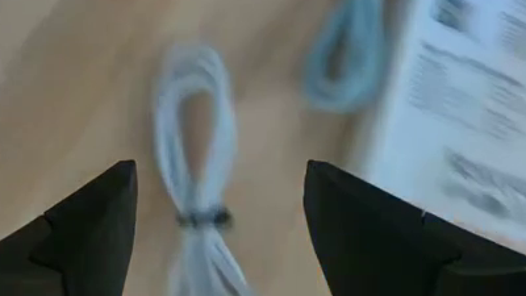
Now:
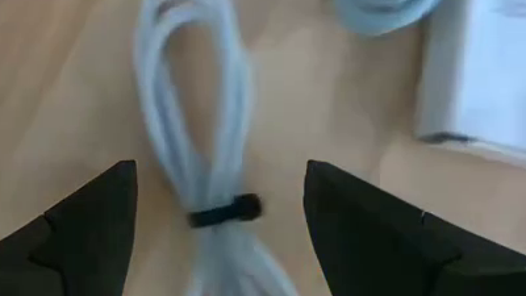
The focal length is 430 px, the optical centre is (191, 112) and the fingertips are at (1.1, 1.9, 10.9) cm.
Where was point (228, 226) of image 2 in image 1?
[206, 228]
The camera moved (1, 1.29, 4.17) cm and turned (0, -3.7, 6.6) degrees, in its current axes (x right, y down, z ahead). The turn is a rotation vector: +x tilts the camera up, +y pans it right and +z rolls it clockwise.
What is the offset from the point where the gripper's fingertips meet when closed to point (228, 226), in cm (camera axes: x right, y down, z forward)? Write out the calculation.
Same point in image 1: (206, 228)
Lens distortion: small
Corrected for the turn = (206, 228) rotated by (0, 3.7, -6.6) degrees = (247, 225)
Shift in x = 247 - 228 = 19 px
Pixels from centre = 247 - 191 = 56 px
Depth = (focal length × move right - pixels from centre × move ahead) / shift = (430 × 1 - 56 × 4.17) / 19 = (430 - 233.52) / 19 = 196.48 / 19 = 10.3 cm
Right of the camera = (x - centre x) × depth / focal length = (228 - 191) × 10.3 / 430 = 0.9 cm
Down from the camera = (y - centre y) × depth / focal length = (226 - 112) × 10.3 / 430 = 2.7 cm
Offset = (right, down, depth) - fingertips = (0.9, 2.7, 10.3) - (1.1, 1.9, 10.9) = (-0.2, 0.8, -0.6) cm
Between the fingers? yes
